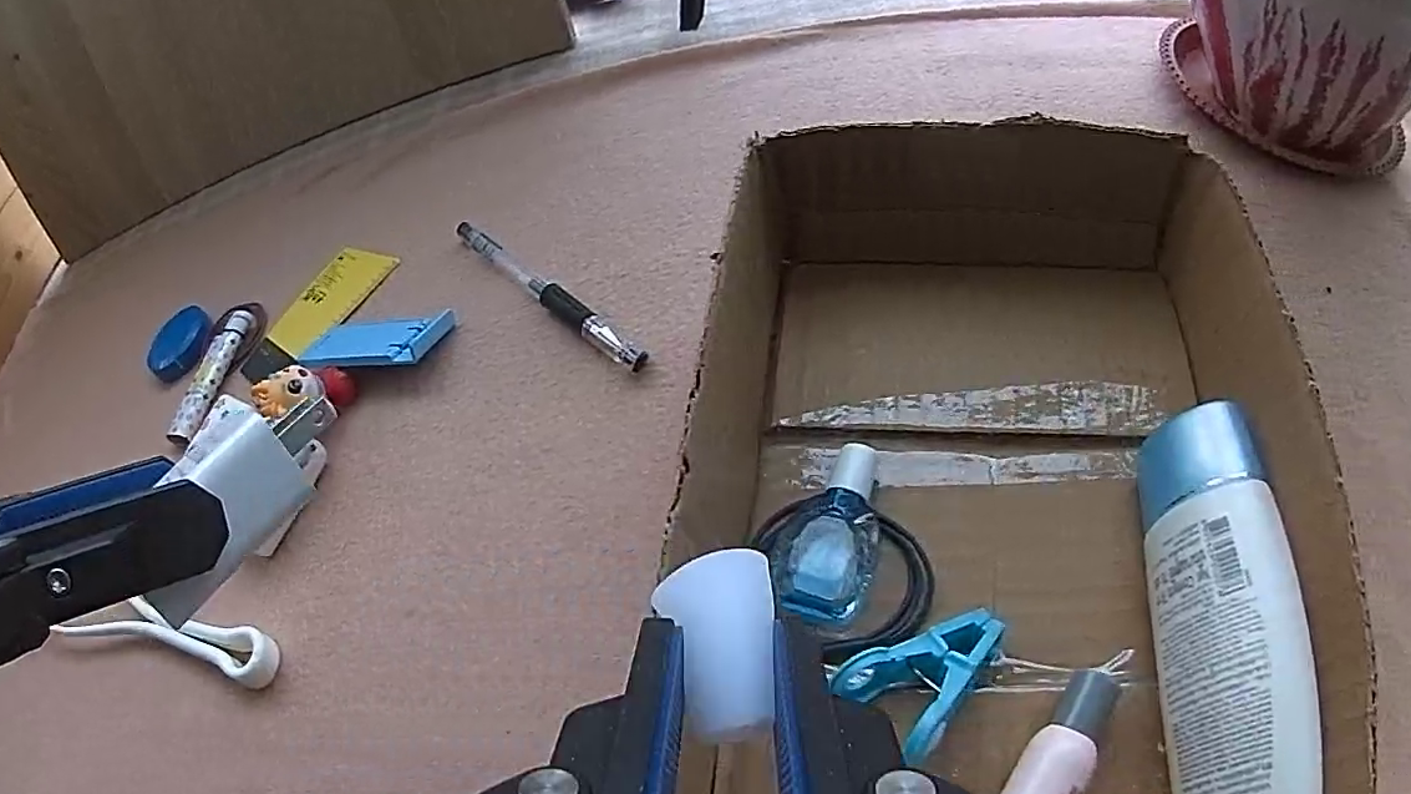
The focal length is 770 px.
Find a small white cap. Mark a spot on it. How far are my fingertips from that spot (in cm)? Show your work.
Where the fingertips would meet: at (732, 654), depth ≈ 12.9 cm
Small white cap: at (722, 638), depth ≈ 11.1 cm
Ahead = object depth - fingertip depth = 11.1 - 12.9 = -1.8 cm
Right of the fingertips ≈ -0.2 cm
Down from the fingertips ≈ -0.7 cm
Distance = sqrt(ahead^2 + right^2 + down^2) = sqrt((-1.8)^2 + (-0.2)^2 + (-0.7)^2) = 1.9 cm
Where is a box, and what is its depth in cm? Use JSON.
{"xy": [1216, 263], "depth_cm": 21.8}
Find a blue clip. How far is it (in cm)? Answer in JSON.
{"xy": [928, 663], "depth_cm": 19.8}
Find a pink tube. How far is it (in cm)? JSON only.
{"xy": [1059, 757], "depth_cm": 16.9}
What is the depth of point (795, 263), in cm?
29.7
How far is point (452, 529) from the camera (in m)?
0.28
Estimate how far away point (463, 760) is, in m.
0.23
